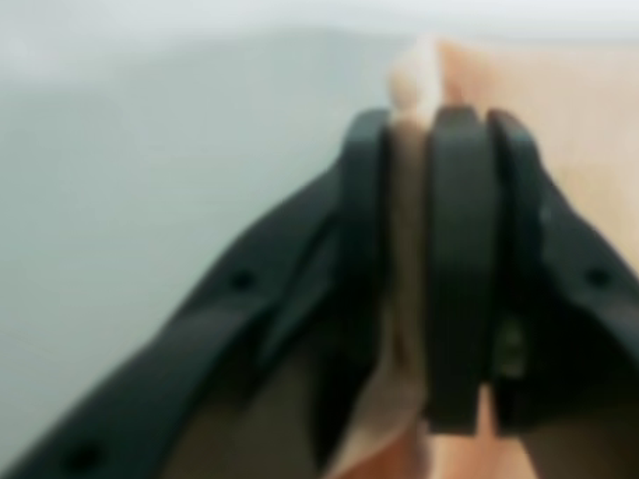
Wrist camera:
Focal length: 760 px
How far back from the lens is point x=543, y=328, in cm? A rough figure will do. 9 cm.
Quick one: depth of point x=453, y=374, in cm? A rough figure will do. 9 cm.
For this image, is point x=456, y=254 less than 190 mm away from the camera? Yes.
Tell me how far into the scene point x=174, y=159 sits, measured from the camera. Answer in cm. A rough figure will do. 14 cm.
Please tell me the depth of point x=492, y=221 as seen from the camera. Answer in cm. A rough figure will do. 9 cm.
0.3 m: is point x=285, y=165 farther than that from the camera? No.
